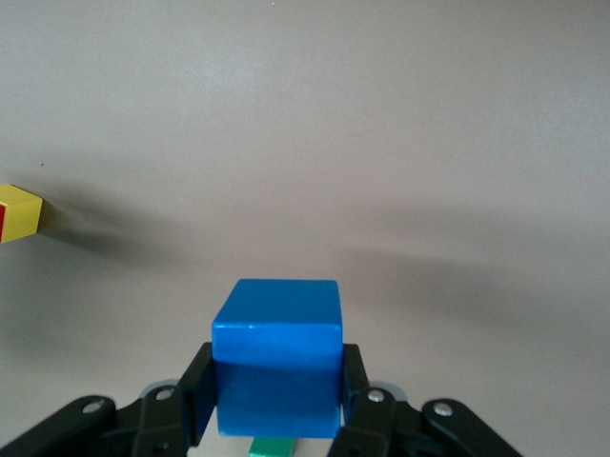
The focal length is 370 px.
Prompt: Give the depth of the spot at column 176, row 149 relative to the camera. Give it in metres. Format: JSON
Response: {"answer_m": 0.417}

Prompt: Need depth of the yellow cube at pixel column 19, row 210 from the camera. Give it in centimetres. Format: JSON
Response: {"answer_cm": 42.7}

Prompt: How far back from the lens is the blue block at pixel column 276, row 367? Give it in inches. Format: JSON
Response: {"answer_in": 5.2}

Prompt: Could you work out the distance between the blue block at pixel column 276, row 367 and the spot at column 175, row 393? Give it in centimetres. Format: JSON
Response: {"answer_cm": 3.5}

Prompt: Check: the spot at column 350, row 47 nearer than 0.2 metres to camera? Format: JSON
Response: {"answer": false}

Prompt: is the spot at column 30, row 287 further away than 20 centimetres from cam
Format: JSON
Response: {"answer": true}

